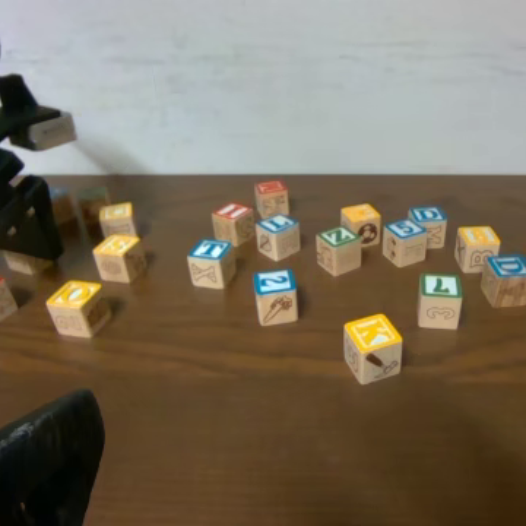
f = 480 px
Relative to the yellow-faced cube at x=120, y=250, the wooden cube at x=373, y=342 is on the right in the image.
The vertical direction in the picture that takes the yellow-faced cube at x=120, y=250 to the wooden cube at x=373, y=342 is down.
